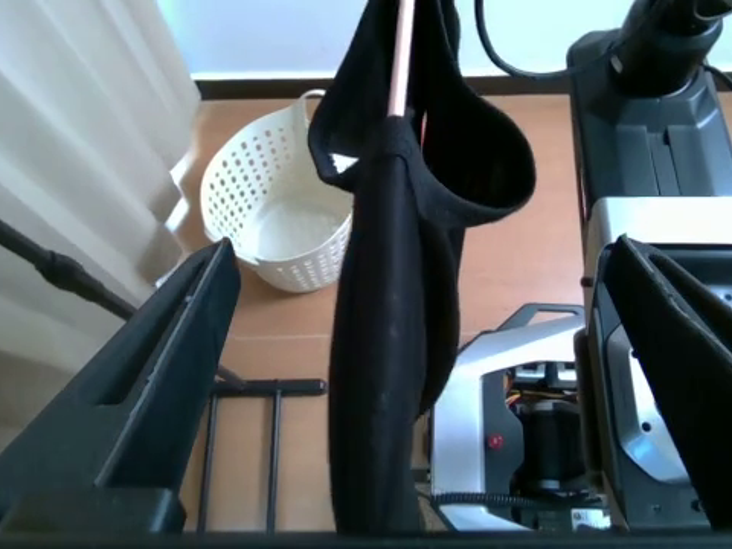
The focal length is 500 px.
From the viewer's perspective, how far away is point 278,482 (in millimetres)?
1194

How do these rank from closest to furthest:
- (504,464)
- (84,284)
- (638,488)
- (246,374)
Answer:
(638,488), (84,284), (504,464), (246,374)

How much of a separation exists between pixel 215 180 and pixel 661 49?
1.00 m

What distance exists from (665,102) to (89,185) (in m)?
1.00

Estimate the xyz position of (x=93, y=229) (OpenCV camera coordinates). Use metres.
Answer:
(-0.551, -0.091, 1.018)

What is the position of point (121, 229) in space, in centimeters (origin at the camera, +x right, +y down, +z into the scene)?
(-55.0, -10.2, 112.9)

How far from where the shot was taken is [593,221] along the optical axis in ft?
1.53

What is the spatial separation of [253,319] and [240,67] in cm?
79.7

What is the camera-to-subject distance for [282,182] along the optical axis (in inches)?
54.23

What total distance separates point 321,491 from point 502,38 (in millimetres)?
1350

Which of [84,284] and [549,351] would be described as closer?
[84,284]

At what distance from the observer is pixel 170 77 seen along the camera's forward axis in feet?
4.66

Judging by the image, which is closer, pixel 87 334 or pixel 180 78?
pixel 87 334

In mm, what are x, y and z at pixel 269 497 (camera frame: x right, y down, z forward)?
(-229, 531, 1175)

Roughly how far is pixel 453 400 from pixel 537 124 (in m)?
0.99

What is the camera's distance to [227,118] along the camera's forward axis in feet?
5.36

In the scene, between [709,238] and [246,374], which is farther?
[246,374]

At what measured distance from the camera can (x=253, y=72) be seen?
5.154 ft

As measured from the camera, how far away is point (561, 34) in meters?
1.42

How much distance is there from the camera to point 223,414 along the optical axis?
1274 mm

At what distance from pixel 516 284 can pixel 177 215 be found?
0.99 meters

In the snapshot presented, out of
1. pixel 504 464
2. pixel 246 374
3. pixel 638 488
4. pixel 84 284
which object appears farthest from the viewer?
pixel 246 374

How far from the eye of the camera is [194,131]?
1.61m
